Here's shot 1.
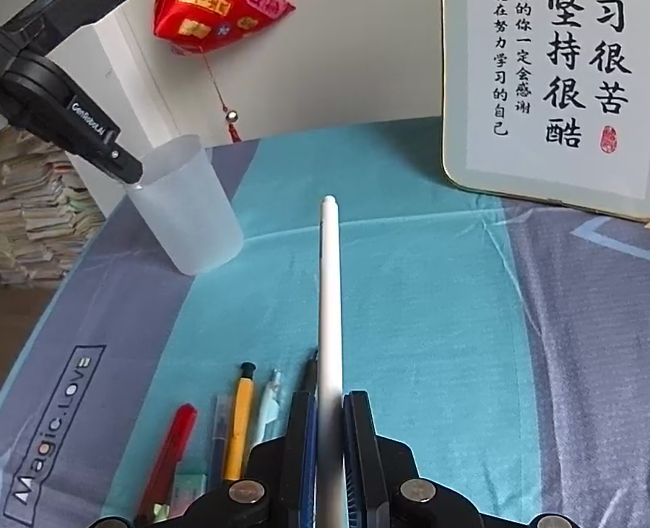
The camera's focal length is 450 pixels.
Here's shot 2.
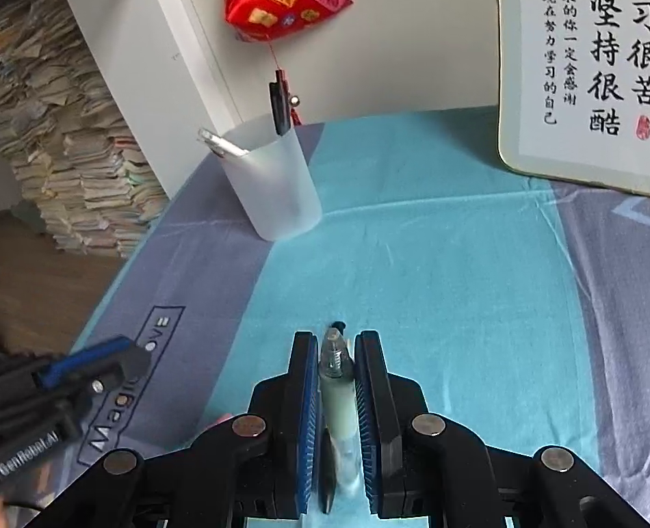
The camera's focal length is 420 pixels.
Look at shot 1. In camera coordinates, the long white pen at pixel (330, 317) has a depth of 14.4cm.
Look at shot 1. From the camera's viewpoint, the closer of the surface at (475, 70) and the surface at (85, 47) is the surface at (475, 70).
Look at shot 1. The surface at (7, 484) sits 24.6cm from the camera.
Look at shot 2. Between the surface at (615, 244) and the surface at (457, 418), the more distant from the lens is the surface at (615, 244).
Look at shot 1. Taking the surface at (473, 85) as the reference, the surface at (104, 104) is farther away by 37.7cm.
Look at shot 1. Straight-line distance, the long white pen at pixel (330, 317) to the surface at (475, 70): 26.5cm.
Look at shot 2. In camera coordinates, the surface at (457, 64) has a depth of 60.7cm.
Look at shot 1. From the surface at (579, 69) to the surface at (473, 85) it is 8.7cm.
